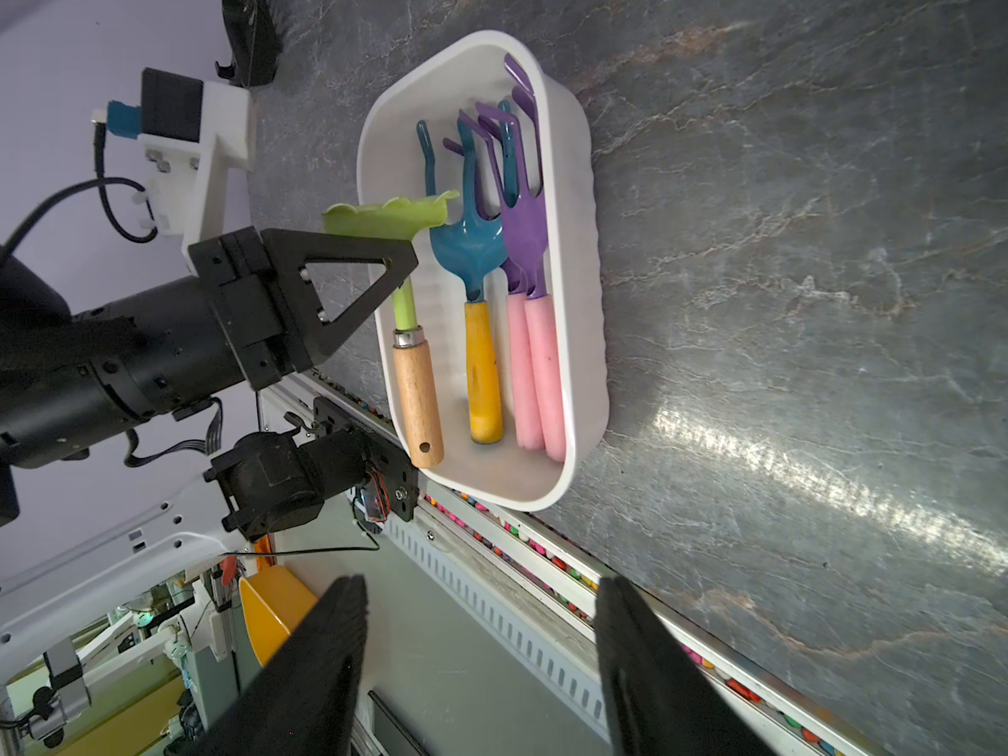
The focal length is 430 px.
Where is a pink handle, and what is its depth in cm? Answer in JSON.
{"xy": [539, 309], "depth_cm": 26.7}
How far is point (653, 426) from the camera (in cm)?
26.2
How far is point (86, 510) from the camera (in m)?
0.588
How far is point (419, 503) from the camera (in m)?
0.453
